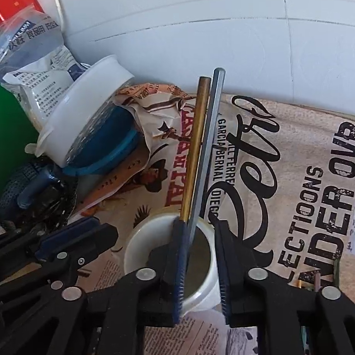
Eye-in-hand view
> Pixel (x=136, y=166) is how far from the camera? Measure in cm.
35.1 centimeters
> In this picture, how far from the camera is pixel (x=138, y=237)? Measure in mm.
212 millimeters
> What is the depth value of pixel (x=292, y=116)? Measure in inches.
10.3 inches
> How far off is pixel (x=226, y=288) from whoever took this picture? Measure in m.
0.070 meters
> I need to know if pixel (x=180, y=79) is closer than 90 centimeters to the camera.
yes
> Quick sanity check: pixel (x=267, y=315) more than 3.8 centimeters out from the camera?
yes
